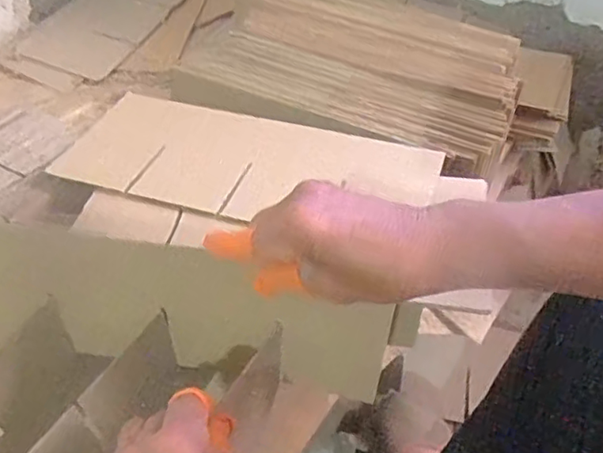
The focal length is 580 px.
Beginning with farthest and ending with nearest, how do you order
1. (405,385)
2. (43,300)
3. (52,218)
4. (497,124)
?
1. (405,385)
2. (497,124)
3. (52,218)
4. (43,300)

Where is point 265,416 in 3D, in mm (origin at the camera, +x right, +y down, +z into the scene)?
(-30, 158, 481)

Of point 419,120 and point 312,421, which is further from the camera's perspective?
point 419,120

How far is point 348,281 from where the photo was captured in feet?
1.005

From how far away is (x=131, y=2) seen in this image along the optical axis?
92.8 cm

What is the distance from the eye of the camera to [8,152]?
0.533 meters

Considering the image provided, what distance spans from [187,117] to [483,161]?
0.896 ft

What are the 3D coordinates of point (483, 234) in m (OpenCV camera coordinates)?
(0.095, 0.004, 0.301)

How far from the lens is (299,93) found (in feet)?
1.883

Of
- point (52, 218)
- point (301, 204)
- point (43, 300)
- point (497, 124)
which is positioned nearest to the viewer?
point (301, 204)

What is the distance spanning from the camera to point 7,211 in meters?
0.481

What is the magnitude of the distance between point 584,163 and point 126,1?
31.13 inches

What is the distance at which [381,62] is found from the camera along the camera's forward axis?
603mm

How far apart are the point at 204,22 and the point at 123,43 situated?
12.6 cm

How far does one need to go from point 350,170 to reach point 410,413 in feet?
1.215

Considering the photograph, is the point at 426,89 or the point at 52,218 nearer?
the point at 52,218

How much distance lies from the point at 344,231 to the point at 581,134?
769mm

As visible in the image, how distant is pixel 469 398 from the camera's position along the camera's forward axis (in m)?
0.809

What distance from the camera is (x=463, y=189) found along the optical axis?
479 millimetres

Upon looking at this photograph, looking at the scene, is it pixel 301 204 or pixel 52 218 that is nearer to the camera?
pixel 301 204

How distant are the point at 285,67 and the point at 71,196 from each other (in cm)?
25.6

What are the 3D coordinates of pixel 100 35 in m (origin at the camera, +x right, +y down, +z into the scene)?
(-0.310, -0.295, 0.893)

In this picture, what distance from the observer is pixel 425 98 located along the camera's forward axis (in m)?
0.558
